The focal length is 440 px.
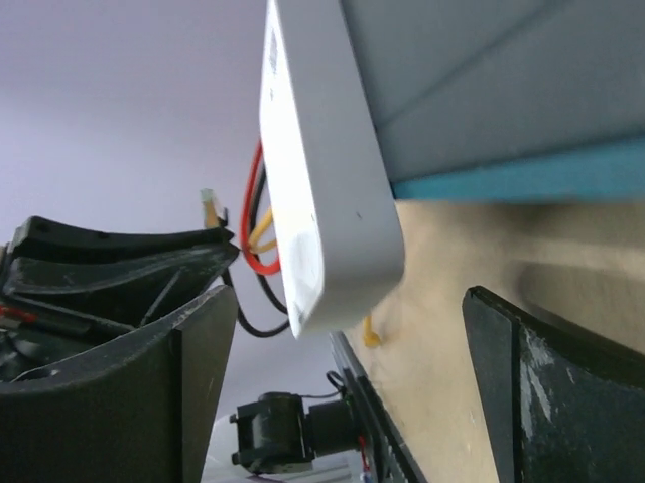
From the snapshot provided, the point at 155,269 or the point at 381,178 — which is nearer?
the point at 381,178

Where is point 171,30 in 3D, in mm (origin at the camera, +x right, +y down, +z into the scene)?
(-251, -353, 750)

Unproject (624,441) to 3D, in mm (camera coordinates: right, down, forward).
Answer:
(43, 28, 58)

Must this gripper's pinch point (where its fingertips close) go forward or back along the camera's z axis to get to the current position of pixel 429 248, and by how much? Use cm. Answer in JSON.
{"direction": "forward", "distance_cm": 5.3}

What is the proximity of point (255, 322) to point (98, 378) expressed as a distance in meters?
0.760

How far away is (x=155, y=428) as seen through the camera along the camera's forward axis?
0.093m

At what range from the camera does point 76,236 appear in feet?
0.927

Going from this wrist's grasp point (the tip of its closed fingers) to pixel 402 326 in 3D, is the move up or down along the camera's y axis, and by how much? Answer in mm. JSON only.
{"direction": "down", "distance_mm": 25}

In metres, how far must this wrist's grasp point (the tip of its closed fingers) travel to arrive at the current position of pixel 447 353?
0.075

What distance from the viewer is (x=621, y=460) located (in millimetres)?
60

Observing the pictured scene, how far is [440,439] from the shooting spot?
231 millimetres

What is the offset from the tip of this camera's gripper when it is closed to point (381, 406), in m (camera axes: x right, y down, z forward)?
(0.049, 0.130, 0.268)

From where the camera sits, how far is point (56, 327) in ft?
0.866

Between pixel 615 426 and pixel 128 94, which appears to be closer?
pixel 615 426

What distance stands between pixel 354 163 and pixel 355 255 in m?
0.025

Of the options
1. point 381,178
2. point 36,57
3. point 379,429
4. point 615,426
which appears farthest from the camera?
point 36,57

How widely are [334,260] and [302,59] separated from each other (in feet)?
0.209

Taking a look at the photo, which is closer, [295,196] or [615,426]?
[615,426]

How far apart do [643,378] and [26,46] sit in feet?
2.965

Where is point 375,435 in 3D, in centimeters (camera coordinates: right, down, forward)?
(5.2, 18.9, 42.1)

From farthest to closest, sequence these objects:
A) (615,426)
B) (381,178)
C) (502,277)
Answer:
(502,277) → (381,178) → (615,426)

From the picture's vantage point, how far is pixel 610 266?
0.302 ft

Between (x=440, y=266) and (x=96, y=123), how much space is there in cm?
73.2

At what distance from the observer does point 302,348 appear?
842mm

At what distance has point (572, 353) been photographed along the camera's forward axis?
84 millimetres

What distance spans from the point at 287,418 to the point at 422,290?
364mm

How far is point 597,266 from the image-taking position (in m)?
0.096
